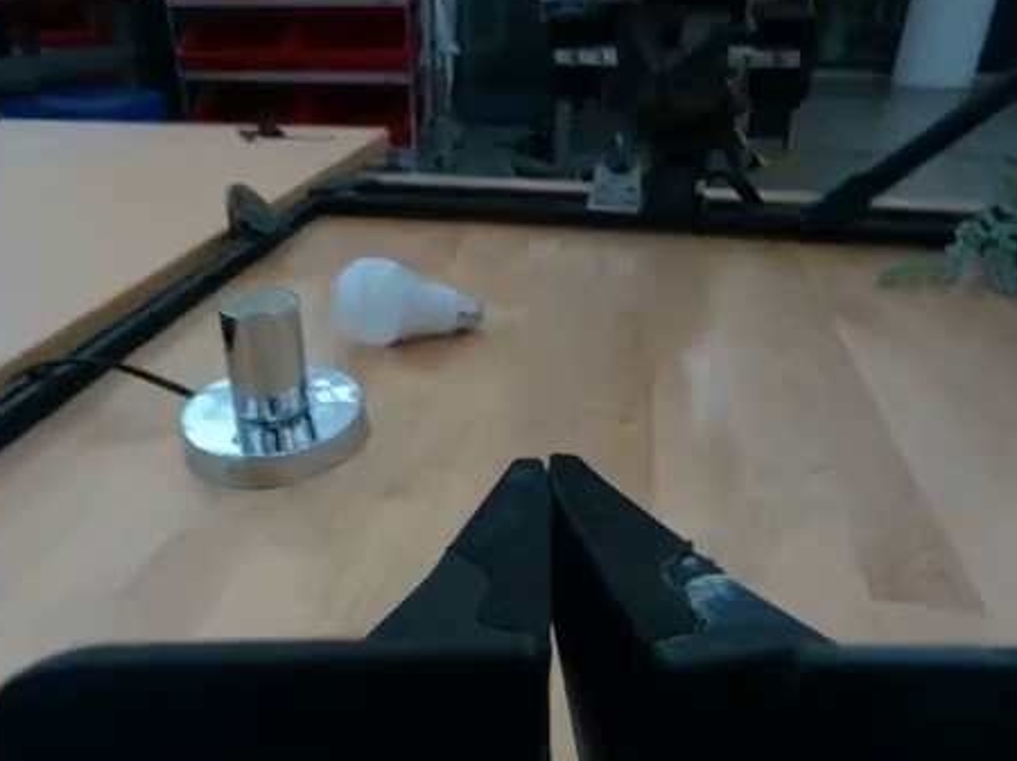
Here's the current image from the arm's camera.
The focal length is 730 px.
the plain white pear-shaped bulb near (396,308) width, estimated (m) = 0.046
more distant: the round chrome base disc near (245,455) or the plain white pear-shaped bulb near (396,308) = plain white pear-shaped bulb
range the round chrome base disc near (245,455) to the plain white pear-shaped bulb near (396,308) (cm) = 14.9
